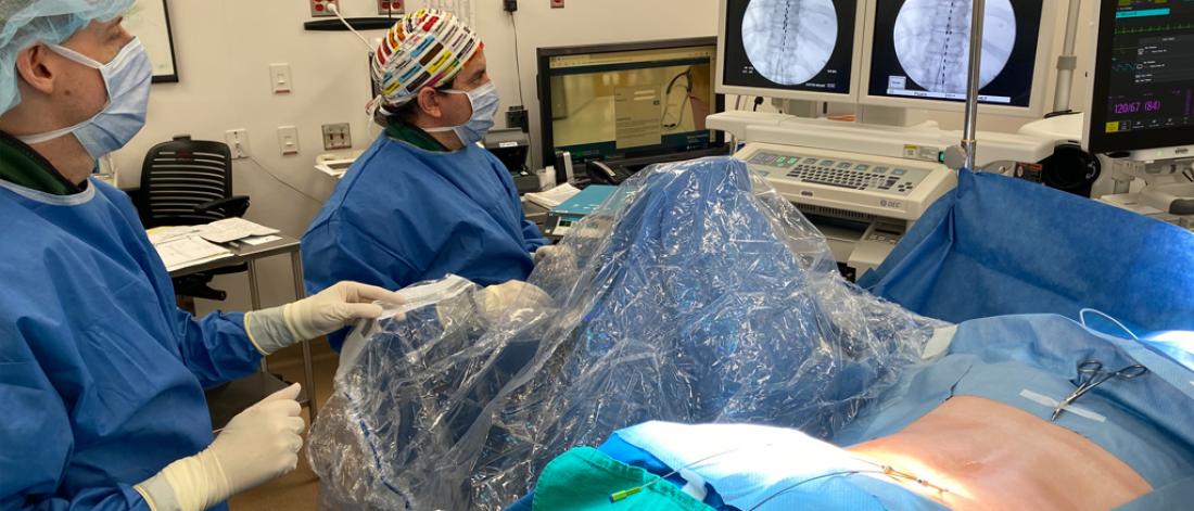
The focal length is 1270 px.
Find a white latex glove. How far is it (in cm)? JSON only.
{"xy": [315, 316], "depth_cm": 184.3}
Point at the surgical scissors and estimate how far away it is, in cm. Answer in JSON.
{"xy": [1095, 380], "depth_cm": 163.8}
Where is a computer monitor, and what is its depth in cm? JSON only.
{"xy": [627, 99], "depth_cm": 382.4}
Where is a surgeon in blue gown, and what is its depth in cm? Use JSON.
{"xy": [424, 176], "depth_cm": 211.5}
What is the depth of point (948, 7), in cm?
231.9
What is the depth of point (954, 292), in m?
1.976
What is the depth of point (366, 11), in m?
3.667
